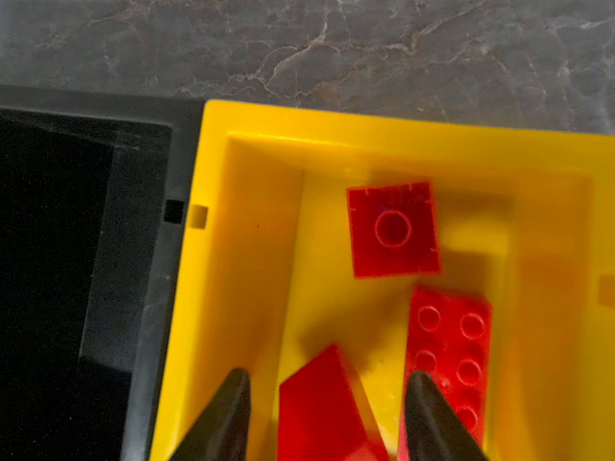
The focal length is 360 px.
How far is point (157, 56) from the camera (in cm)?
21.8
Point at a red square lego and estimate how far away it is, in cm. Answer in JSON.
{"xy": [393, 228], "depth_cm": 13.1}
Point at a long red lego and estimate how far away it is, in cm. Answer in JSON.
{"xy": [449, 347], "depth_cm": 13.9}
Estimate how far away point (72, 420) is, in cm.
19.8
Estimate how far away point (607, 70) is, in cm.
15.7
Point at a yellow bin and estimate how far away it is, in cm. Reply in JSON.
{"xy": [393, 125], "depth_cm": 9.9}
